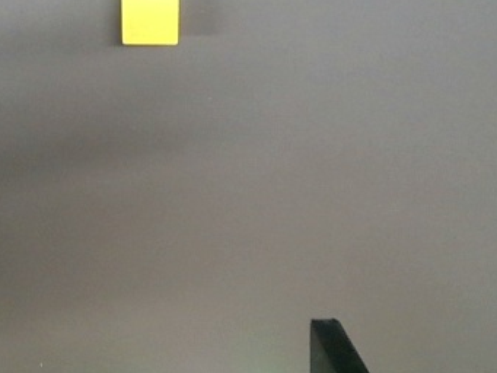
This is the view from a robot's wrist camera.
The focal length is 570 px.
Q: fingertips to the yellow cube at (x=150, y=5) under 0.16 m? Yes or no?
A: No
